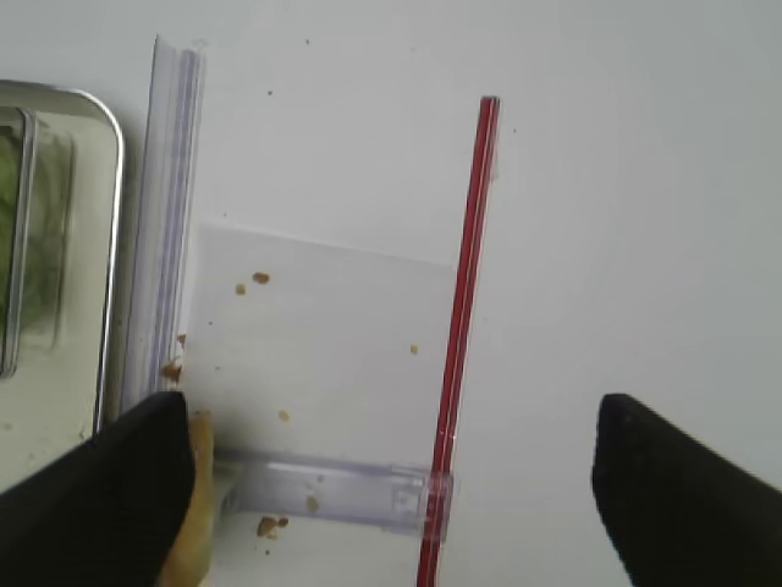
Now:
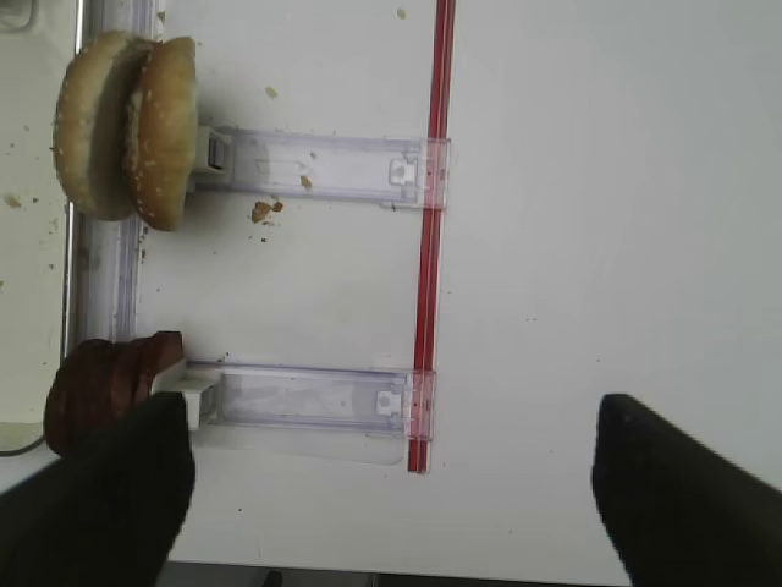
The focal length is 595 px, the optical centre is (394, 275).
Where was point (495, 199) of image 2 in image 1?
[493, 531]
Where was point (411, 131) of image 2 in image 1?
[415, 462]
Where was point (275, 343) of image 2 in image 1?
out of view
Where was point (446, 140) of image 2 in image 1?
[449, 472]
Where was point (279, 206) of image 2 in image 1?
[284, 526]
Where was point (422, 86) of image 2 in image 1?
[429, 419]
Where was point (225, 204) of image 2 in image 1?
[233, 523]
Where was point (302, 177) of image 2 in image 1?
[308, 501]
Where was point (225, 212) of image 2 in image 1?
[232, 530]
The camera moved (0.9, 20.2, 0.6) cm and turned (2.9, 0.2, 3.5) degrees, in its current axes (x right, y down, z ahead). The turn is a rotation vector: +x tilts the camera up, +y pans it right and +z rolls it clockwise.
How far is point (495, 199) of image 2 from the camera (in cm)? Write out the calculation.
Same point in image 1: (493, 531)
Lens distortion: small
Without the rotation = (493, 531) rotated by (-2.9, -0.2, -3.5) degrees = (510, 561)
Parallax in y = 561 - 199 = 362 px
Pixels from centre = 561 - 275 = 286 px
Depth = (focal length * move down - pixels from centre * move ahead) / parallax = (595 * 20.2 - 286 * 0.6) / 362 = (12019 - 171.6) / 362 = 11847.4 / 362 = 32.7 cm
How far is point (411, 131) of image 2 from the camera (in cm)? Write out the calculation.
Same point in image 1: (415, 462)
Lens distortion: small
Without the rotation = (415, 462) rotated by (-2.9, -0.2, -3.5) degrees = (426, 494)
Parallax in y = 494 - 131 = 363 px
Pixels from centre = 494 - 275 = 219 px
Depth = (focal length * move down - pixels from centre * move ahead) / parallax = (595 * 20.2 - 219 * 0.6) / 363 = (12019 - 131.4) / 363 = 11887.6 / 363 = 32.7 cm
